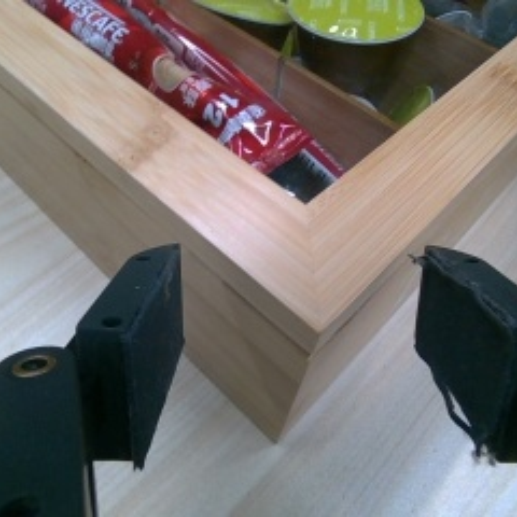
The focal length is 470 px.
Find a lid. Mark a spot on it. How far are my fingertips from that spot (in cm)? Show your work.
Where the fingertips would meet: at (302, 289), depth ≈ 11.4 cm
Lid: at (365, 22), depth ≈ 17.4 cm
Forward = object depth - fingertip depth = 17.4 - 11.4 = 6.0 cm
Right of the fingertips ≈ 2.9 cm
Down from the fingertips ≈ -9.6 cm
Distance = √(forward² + right² + down²) = √(6.0² + 2.9² + (-9.6)²) = 11.7 cm
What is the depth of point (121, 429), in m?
0.073
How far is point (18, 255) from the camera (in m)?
0.200
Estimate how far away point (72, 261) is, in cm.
20.0
